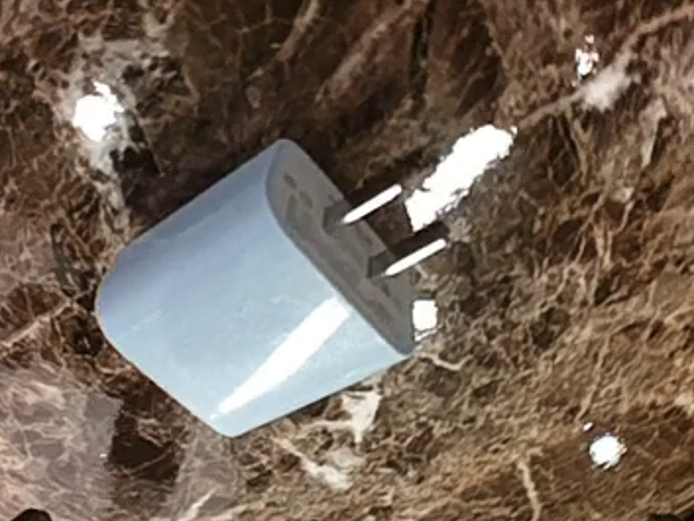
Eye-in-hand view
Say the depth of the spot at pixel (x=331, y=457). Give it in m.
0.174
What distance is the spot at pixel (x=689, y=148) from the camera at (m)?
0.114
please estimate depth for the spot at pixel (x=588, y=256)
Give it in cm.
13.0
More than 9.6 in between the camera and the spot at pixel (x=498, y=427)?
nope
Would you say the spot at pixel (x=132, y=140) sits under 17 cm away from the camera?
yep
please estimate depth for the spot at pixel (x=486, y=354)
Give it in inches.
5.8
